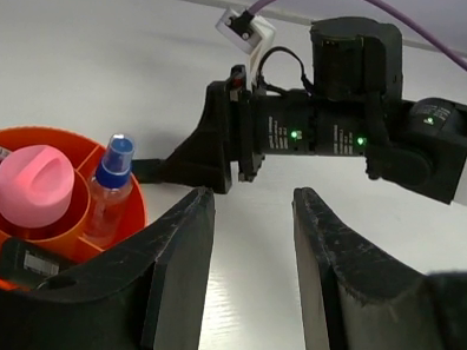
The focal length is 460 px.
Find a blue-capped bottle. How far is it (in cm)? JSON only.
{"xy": [110, 185], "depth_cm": 32.3}
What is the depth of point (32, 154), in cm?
27.1
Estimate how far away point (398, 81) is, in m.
0.352
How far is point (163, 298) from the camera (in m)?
0.084
